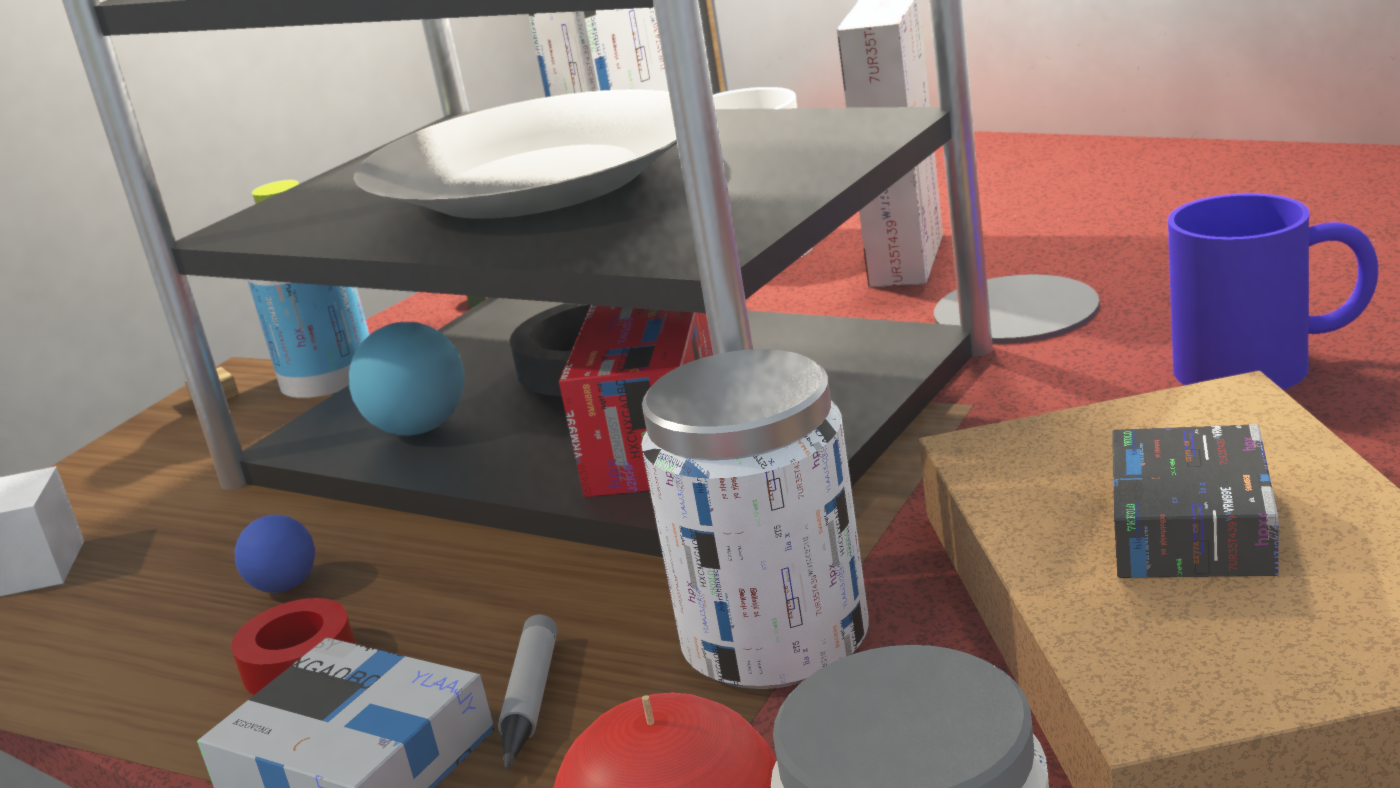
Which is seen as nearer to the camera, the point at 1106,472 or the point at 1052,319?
the point at 1106,472

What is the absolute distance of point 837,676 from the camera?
454 mm

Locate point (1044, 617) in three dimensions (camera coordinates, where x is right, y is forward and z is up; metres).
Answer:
(0.131, 0.582, -0.085)

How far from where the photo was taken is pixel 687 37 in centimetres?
61.2

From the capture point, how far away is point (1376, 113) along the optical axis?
113.5 centimetres

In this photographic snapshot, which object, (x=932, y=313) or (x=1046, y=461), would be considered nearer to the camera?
(x=1046, y=461)

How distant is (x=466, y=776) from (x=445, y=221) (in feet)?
1.039

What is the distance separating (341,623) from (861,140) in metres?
0.372

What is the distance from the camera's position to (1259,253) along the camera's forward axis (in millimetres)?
780

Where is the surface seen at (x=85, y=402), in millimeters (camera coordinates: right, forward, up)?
(-487, 1211, -7)

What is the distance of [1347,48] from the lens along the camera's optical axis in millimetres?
1128

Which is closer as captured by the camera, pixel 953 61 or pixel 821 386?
pixel 821 386

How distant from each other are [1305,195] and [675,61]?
0.629 metres

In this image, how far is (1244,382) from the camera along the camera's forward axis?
73.2 cm

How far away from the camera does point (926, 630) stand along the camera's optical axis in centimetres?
66.5

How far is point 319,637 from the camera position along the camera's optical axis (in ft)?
2.308

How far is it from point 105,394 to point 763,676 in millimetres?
783
